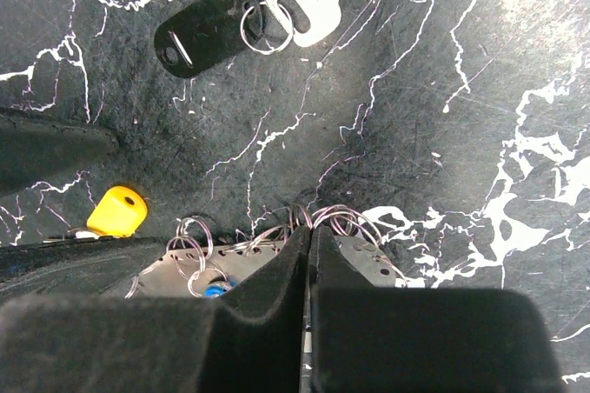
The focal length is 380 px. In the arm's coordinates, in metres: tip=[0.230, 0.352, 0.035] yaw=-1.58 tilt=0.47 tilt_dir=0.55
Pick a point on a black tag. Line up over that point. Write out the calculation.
Black tag: at (198, 40)
Spot straight below the gripper: (323, 210)
Offset right in the picture ≈ -0.046 m
Offset up in the picture ≈ 0.070 m
Picture right, in the arm's axes = (cos(yaw), sin(yaw)) = (cos(-1.58), sin(-1.58)) = (-0.009, -1.000)
Picture up, in the arm's axes = (-sin(yaw), cos(yaw)) = (1.000, -0.009)
Move = offset right × picture right + offset up × picture up = -0.046 × (-0.009, -1.000) + 0.070 × (1.000, -0.009) = (0.070, 0.045) m
New position = tip + move = (0.230, 0.352) + (0.070, 0.045) = (0.300, 0.397) m
Length of the move = √(0.070² + 0.045²) = 0.083 m
Lined up before the move (within 0.02 m)? 0.083 ≥ 0.02, so no
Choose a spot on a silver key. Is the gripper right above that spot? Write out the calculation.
Silver key: at (318, 9)
Spot straight below the gripper: (323, 210)
Offset right in the picture ≈ 0.000 m
Offset up in the picture ≈ 0.080 m
Picture right, in the arm's axes = (cos(yaw), sin(yaw)) = (cos(-1.58), sin(-1.58)) = (-0.009, -1.000)
Picture up, in the arm's axes = (-sin(yaw), cos(yaw)) = (1.000, -0.009)
Move = offset right × picture right + offset up × picture up = 0.000 × (-0.009, -1.000) + 0.080 × (1.000, -0.009) = (0.080, -0.001) m
New position = tip + move = (0.230, 0.352) + (0.080, -0.001) = (0.310, 0.351) m
Length of the move = √(0.080² + (-0.001)²) = 0.080 m
Lined up (within 0.02 m)? 0.080 ≥ 0.02, so no
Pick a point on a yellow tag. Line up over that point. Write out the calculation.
Yellow tag: at (116, 218)
Spot straight below the gripper: (323, 210)
Offset right in the picture ≈ -0.110 m
Offset up in the picture ≈ -0.018 m
Picture right, in the arm's axes = (cos(yaw), sin(yaw)) = (cos(-1.58), sin(-1.58)) = (-0.009, -1.000)
Picture up, in the arm's axes = (-sin(yaw), cos(yaw)) = (1.000, -0.009)
Move = offset right × picture right + offset up × picture up = -0.110 × (-0.009, -1.000) + (-0.018) × (1.000, -0.009) = (-0.017, 0.110) m
New position = tip + move = (0.230, 0.352) + (-0.017, 0.110) = (0.213, 0.462) m
Length of the move = √((-0.017)² + 0.110²) = 0.111 m
Lined up before the move (within 0.02 m)? 0.111 ≥ 0.02, so no
